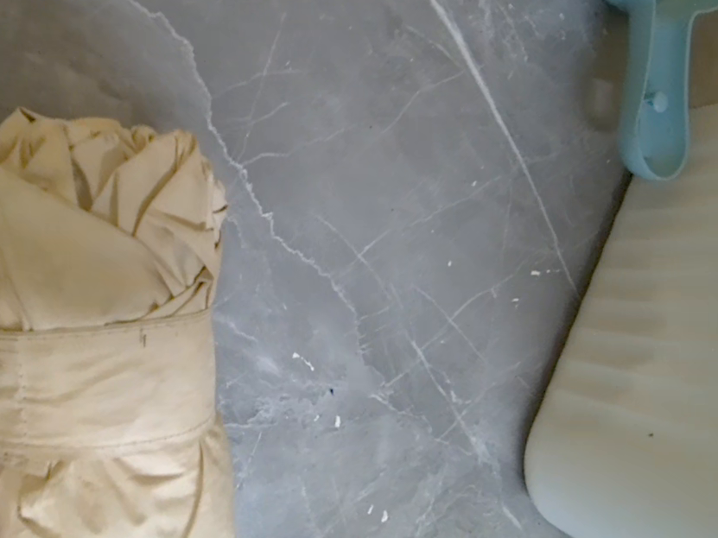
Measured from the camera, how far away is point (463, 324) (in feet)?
0.928

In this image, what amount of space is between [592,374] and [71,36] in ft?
0.858

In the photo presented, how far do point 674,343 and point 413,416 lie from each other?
0.109 meters

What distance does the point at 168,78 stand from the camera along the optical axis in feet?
0.599

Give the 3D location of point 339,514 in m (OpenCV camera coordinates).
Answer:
(-0.008, 0.096, 0.245)

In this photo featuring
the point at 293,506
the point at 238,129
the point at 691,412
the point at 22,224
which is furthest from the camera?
the point at 691,412

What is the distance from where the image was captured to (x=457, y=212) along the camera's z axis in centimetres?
27.4

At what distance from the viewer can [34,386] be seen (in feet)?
0.397

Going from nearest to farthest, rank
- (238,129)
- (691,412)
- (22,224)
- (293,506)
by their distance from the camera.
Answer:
(22,224), (238,129), (293,506), (691,412)

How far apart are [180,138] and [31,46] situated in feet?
0.206

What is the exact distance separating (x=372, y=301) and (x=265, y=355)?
0.053m

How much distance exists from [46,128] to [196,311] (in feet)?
0.178

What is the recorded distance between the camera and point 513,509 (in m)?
0.318

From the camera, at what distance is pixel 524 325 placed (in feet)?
1.016

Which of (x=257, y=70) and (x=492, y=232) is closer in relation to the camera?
(x=257, y=70)

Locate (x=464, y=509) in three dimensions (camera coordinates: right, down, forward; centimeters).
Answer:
(4.7, 10.7, 29.4)

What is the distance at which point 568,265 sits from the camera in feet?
1.073

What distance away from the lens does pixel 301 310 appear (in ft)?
0.735

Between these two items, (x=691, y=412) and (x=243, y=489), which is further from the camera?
(x=691, y=412)

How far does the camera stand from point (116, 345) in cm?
12.5

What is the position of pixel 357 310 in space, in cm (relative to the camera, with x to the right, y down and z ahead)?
(-0.2, 1.6, 24.2)

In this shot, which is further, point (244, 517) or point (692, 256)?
point (692, 256)

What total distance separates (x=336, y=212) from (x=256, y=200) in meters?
0.036
